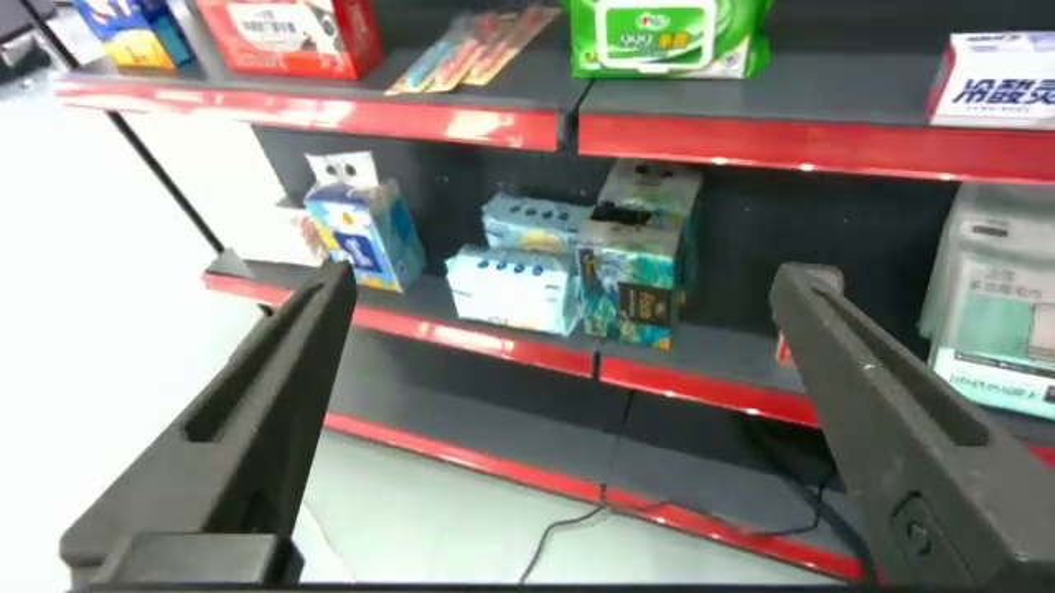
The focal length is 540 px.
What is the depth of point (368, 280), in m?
1.082
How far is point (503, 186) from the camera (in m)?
1.030
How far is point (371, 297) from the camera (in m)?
1.077
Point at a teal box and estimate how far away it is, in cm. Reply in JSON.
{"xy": [365, 214], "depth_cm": 93.7}
